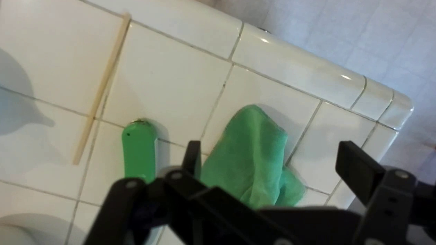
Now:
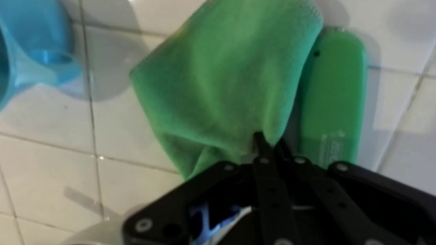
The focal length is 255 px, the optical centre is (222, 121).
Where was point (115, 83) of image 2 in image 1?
[6, 126]
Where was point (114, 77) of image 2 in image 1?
[5, 121]
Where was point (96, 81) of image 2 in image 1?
out of view
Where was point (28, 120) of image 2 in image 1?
out of view
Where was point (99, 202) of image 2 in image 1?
out of view
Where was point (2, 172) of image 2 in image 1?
out of view
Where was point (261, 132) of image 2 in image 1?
moved
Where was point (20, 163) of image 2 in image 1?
out of view
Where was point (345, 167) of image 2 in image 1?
on the gripper
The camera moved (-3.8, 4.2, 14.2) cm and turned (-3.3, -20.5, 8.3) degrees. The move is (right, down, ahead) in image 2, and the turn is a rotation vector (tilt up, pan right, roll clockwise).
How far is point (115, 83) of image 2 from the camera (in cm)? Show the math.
Match in image 1: (6, 126)
Lens distortion: small
Corrected for the turn = (6, 126) rotated by (3.3, 20.5, -8.3) degrees = (132, 131)
Shift in y = 131 - 83 = 48 px
Pixels from centre = 131 - 121 = 10 px
Depth = (focal length · move down - pixels from centre · move ahead) / shift = (255 · 4.2 - 10 · 14.2) / 48 = (1071 - 142) / 48 = 929 / 48 = 19.4 cm
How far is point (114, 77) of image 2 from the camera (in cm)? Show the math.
Match in image 1: (5, 121)
Lens distortion: small
Corrected for the turn = (5, 121) rotated by (3.3, 20.5, -8.3) degrees = (130, 127)
Shift in y = 127 - 77 = 50 px
Pixels from centre = 127 - 121 = 6 px
Depth = (focal length · move down - pixels from centre · move ahead) / shift = (255 · 4.2 - 6 · 14.2) / 50 = (1071 - 85.2) / 50 = 985.8 / 50 = 19.7 cm
